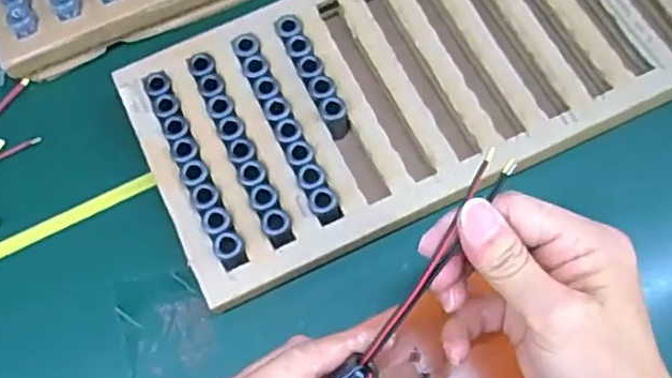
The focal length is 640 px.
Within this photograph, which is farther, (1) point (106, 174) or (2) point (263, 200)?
(1) point (106, 174)

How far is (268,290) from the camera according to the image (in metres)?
0.38

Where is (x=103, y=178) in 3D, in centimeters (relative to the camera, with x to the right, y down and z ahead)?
(-16.3, -0.7, 45.5)

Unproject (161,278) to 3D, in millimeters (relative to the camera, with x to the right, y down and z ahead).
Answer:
(-111, 57, 409)

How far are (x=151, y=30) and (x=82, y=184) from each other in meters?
0.12

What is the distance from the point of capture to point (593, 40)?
0.42 meters

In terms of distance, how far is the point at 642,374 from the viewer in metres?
0.27

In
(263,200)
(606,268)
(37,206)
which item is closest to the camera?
(606,268)

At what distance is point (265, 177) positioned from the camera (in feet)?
1.30

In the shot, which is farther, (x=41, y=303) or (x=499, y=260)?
(x=41, y=303)

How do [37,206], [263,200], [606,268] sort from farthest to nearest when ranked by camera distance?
[37,206], [263,200], [606,268]

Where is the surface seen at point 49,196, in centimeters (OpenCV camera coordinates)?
(-19.5, 0.5, 44.4)

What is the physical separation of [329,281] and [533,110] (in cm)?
16.7

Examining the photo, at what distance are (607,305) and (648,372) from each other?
3.3 centimetres

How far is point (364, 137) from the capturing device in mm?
408

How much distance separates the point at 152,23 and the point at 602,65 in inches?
12.17

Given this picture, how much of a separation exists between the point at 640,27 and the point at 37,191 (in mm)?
418

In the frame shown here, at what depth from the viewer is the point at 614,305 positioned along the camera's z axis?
0.882 feet

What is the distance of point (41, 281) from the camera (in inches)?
16.27

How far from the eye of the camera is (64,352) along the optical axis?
39.7cm

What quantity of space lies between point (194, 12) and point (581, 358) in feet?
1.15

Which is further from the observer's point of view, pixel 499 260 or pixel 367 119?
pixel 367 119

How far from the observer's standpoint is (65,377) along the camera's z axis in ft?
1.28
